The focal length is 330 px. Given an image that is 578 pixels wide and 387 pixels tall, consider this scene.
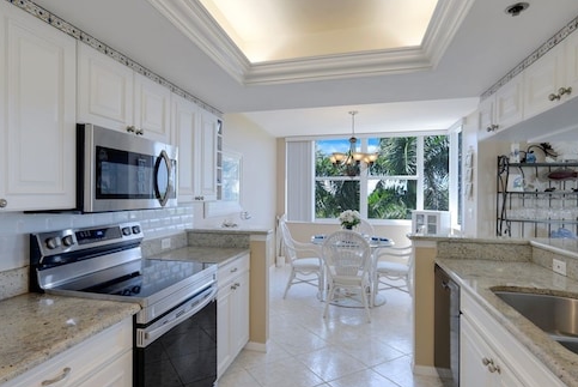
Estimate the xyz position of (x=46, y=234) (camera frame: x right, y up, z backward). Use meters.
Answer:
(-1.22, -0.20, -1.57)

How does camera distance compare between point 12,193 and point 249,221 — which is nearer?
point 12,193

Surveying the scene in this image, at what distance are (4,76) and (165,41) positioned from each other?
0.86 metres

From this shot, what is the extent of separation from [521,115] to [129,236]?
265cm

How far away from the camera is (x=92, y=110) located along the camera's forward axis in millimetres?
1668

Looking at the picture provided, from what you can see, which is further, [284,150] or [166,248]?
[284,150]

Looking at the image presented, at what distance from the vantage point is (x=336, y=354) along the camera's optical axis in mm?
2885

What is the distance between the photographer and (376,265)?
4381 mm

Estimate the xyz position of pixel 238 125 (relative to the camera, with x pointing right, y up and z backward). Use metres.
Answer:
(-0.71, 0.93, -4.52)

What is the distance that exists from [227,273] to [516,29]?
2242 mm

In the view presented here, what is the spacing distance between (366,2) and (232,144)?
2.52 m

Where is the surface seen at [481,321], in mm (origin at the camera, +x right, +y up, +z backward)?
(904, -607, -1632)

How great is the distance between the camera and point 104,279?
5.69ft

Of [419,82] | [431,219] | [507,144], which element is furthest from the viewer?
[431,219]

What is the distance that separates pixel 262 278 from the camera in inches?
111

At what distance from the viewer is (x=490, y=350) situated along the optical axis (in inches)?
59.3

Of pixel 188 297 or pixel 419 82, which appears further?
pixel 419 82

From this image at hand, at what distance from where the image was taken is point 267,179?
19.8 feet

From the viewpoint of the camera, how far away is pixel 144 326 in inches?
55.5

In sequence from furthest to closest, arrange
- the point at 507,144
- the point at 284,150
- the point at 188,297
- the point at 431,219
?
the point at 284,150 > the point at 431,219 > the point at 507,144 > the point at 188,297

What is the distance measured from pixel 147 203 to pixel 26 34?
1002mm

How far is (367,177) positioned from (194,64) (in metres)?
4.80

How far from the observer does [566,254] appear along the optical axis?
6.48 feet
